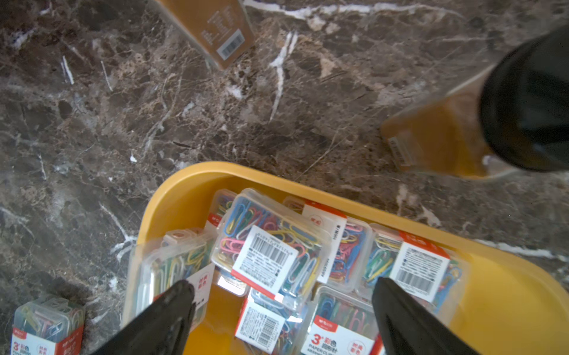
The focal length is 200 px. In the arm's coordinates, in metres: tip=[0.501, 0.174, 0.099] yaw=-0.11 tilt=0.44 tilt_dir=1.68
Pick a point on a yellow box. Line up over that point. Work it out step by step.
Yellow box: pixel (512, 312)
Going straight down, the gripper lands at: (290, 257)
Error right in the image ~ 0.136 m
Error up in the image ~ -0.027 m
Image right, in the arm's axes = (cos(yaw), sin(yaw)) = (cos(-0.11), sin(-0.11)) = (0.994, -0.110)
Image up, in the arm's axes = (-sin(yaw), cos(yaw)) = (0.110, 0.994)
Move = error right * image right + error up * image up = 0.136 * (0.994, -0.110) + (-0.027) * (0.110, 0.994) = (0.132, -0.042) m
Goal = tip + move = (0.501, 0.174) + (0.132, -0.042) = (0.633, 0.132) m
Distance to move = sqrt(0.132**2 + (-0.042)**2) = 0.139 m
Lined up before moving (within 0.02 m)? 0.139 >= 0.02, so no
